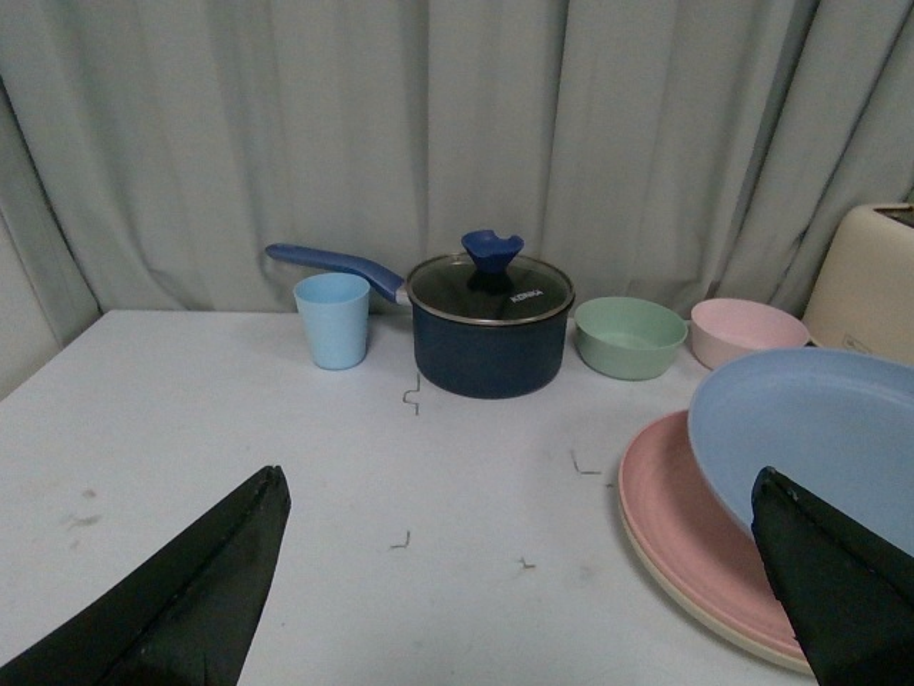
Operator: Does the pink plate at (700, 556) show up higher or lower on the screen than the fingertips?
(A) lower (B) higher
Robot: (A) lower
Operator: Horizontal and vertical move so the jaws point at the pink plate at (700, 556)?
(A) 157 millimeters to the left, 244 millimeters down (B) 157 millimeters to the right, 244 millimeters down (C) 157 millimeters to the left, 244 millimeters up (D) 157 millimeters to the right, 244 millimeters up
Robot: (B) 157 millimeters to the right, 244 millimeters down
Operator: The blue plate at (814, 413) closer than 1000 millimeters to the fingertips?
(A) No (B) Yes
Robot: (B) Yes
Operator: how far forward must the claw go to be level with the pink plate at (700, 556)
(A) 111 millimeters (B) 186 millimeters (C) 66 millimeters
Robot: (B) 186 millimeters
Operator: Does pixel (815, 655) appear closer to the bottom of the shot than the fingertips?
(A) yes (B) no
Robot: (A) yes
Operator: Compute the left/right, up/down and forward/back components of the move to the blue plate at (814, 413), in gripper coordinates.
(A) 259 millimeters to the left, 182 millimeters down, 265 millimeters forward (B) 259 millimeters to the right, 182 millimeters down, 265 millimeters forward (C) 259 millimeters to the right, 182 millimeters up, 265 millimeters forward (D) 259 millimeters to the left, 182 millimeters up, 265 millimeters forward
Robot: (B) 259 millimeters to the right, 182 millimeters down, 265 millimeters forward
